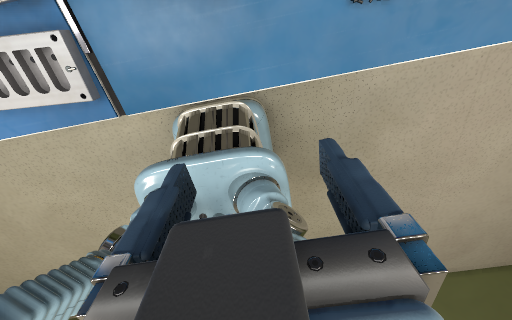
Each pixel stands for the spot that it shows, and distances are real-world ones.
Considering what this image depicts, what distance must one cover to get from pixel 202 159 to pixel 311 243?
2.003 ft

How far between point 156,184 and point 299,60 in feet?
1.95

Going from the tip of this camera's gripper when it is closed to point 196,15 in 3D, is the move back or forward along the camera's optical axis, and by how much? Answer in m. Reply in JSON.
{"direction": "forward", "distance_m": 0.063}

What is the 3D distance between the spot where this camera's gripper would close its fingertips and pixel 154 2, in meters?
0.20

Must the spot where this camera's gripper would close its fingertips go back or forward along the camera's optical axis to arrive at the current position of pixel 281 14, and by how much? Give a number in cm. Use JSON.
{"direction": "forward", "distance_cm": 6.5}

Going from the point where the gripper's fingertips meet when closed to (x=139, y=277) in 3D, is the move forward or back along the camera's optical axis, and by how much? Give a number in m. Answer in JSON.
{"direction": "back", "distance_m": 0.088}

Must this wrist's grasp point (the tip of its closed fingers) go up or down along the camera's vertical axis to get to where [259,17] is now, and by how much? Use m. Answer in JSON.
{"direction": "up", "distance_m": 0.153}

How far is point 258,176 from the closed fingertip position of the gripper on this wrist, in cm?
48.4

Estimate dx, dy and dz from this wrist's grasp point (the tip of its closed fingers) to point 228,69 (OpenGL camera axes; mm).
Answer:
(-30, 110, -91)

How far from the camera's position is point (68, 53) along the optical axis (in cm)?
22.2

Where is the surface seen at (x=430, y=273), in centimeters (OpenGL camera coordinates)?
(5.3, -3.4, -6.5)

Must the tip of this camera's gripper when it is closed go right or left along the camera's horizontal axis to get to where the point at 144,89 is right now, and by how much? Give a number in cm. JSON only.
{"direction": "left", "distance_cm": 13.2}

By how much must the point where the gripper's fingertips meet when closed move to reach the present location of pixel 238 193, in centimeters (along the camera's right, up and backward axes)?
(-5.0, -9.4, -48.2)

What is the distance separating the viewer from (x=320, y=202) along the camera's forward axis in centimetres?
143.1

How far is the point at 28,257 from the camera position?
1.65 meters

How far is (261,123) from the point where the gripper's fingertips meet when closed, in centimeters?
82.1

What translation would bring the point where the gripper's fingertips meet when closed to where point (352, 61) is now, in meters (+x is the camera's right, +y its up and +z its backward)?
(0.113, 0.119, -0.089)

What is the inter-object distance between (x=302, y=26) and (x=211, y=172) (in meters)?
0.50

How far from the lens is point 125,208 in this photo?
4.652ft

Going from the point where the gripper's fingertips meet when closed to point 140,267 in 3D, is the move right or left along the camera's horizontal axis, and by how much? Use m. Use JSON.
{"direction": "left", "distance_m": 0.038}
